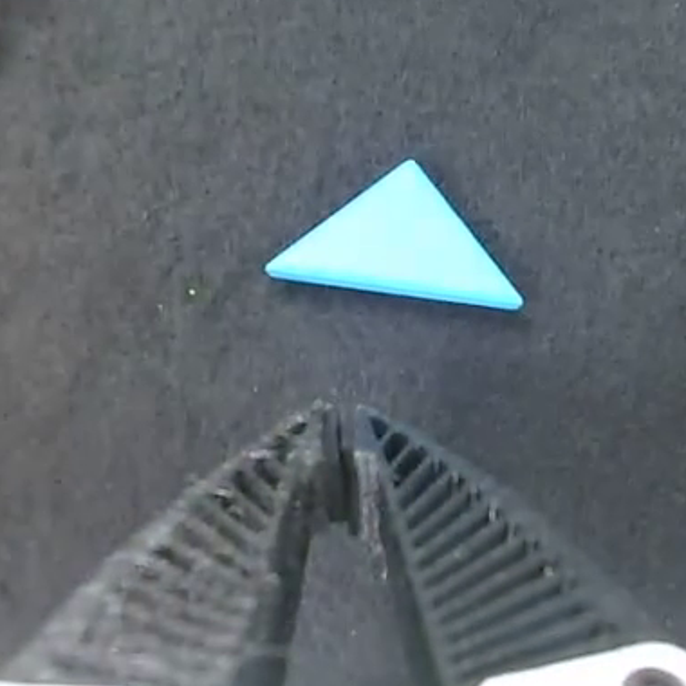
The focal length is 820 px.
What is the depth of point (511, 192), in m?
0.162
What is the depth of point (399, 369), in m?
0.157
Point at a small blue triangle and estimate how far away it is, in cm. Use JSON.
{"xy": [396, 244], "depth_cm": 15.0}
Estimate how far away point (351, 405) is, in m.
0.156
